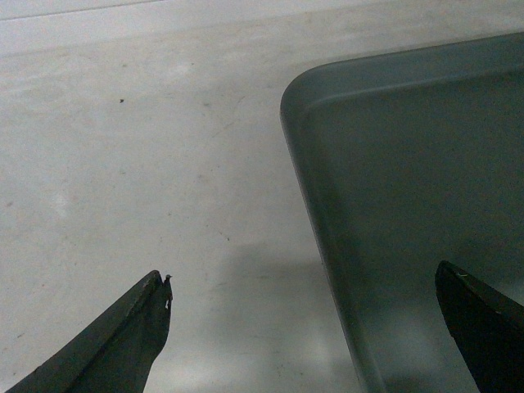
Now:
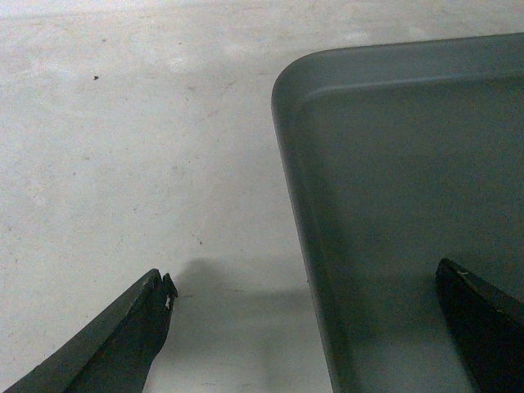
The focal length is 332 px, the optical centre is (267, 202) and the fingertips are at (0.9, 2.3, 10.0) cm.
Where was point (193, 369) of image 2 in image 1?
[232, 342]
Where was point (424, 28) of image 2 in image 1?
[413, 33]
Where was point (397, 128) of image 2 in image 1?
[393, 130]
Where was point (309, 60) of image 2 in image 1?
[311, 74]
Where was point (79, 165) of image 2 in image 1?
[117, 180]
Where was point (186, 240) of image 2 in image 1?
[215, 237]
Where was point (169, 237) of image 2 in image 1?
[201, 235]
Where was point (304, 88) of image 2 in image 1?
[309, 99]
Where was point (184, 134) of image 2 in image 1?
[205, 146]
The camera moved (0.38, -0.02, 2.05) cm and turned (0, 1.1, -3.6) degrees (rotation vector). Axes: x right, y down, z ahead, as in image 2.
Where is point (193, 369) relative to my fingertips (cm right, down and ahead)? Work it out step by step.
Same point in image 1: (232, 342)
Lens distortion: small
With the camera's turn undone = (232, 342) rotated by (0, -1.1, 3.6) degrees = (217, 340)
Parallax in y = 340 - 369 = -29 px
Pixels from centre = 340 - 202 = 138 px
Depth = (focal length · move down - pixels from centre · move ahead) / parallax = (332 · (-0.02) - 138 · 2.05) / (-29) = (-6.64 - 282.9) / (-29) = -289.54 / (-29) = 10.0 cm
Right of the camera = (x - centre x) · depth / focal length = (193 - 267) · 10.0 / 332 = -2.2 cm
Down from the camera = (y - centre y) · depth / focal length = (369 - 202) · 10.0 / 332 = 5.0 cm
From the fingertips = (right, down, depth) - fingertips = (-2.2, 5.0, 10.0) - (0.9, 2.3, 10.0) = (-3.1, 2.7, 0.0) cm
Between the fingers? no
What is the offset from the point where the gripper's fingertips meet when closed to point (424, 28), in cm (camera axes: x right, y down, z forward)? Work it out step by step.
Same point in image 1: (413, 33)
Lens distortion: small
With the camera's turn undone = (413, 33) rotated by (0, -1.1, 3.6) degrees = (416, 44)
Parallax in y = 44 - 28 = 16 px
Pixels from centre = 44 - 202 = -158 px
Depth = (focal length · move down - pixels from centre · move ahead) / parallax = (332 · (-0.02) - (-158) · 2.05) / 16 = (-6.64 - (-323.9)) / 16 = 317.26 / 16 = 19.8 cm
Right of the camera ≈ 9.5 cm
Down from the camera ≈ -10.6 cm
From the fingertips = (right, down, depth) - fingertips = (9.5, -10.6, 19.8) - (0.9, 2.3, 10.0) = (8.6, -12.9, 9.8) cm
Between the fingers? no
